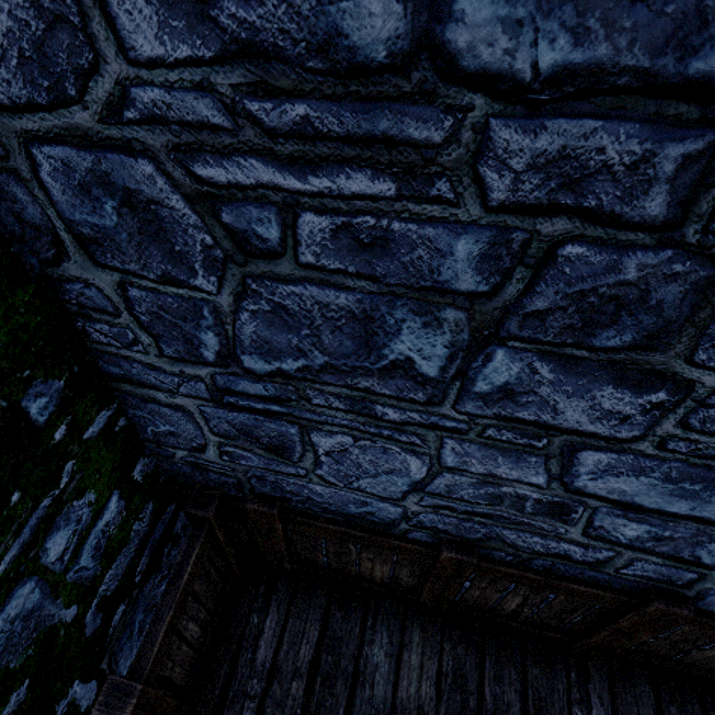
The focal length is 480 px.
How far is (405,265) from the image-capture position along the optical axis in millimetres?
1253

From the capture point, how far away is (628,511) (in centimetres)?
191

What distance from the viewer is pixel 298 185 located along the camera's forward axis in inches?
44.8

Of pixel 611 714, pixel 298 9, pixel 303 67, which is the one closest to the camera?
pixel 298 9

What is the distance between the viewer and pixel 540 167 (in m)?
1.01

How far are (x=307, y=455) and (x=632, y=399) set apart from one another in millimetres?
1241

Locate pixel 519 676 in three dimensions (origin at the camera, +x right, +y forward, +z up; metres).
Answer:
(0.97, 3.05, -1.95)

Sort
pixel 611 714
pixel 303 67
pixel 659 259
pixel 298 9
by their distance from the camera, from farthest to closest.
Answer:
pixel 611 714
pixel 659 259
pixel 303 67
pixel 298 9

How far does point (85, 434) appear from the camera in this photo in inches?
75.1

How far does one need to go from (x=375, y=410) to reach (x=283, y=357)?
15.3 inches

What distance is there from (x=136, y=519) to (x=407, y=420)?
163 cm

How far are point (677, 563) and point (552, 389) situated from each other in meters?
1.23

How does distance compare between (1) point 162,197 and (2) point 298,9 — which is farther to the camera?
(1) point 162,197

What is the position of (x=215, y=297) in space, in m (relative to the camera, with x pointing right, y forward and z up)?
(-0.45, 1.48, 0.19)

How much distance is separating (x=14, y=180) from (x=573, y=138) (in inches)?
55.8

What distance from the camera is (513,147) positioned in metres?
0.99

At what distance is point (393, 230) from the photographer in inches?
46.6

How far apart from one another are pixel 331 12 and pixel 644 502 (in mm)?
1840

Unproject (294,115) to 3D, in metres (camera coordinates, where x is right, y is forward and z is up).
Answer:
(-0.14, 1.02, 0.51)

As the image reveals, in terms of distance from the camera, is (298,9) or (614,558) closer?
(298,9)

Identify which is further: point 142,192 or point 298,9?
point 142,192

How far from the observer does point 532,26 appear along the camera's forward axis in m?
0.84

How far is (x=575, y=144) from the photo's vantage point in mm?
968
